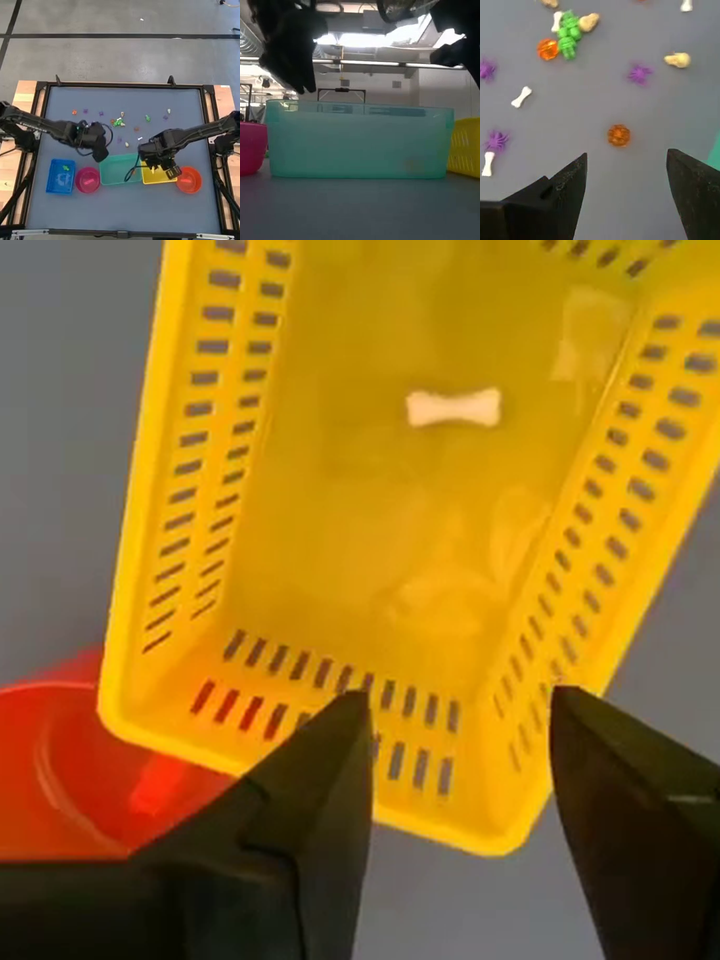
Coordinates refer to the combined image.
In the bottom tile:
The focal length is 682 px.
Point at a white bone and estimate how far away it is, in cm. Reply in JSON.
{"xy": [455, 410], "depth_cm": 18.3}
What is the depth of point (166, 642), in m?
0.186
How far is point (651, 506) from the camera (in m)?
0.146
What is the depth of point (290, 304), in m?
0.179
